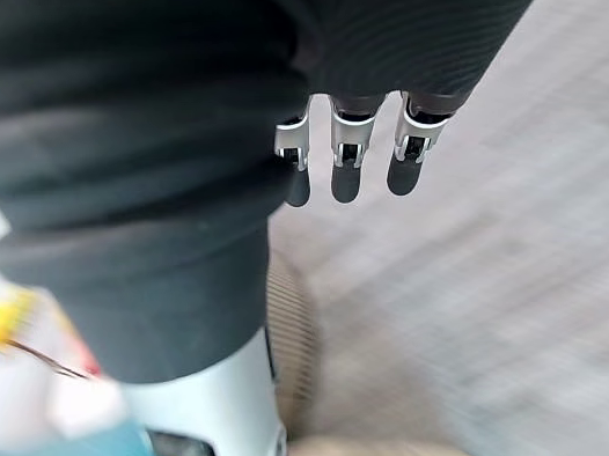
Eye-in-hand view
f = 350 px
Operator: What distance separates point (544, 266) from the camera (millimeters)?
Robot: It's roughly 523 millimeters from the lens.
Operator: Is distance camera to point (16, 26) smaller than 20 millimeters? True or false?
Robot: false
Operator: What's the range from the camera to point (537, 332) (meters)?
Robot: About 0.498 meters from the camera.
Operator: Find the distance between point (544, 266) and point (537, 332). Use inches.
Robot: Around 4.0 inches, point to point.
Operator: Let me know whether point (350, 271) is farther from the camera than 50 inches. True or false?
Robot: false
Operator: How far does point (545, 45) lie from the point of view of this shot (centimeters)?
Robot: About 66.4 centimeters from the camera.
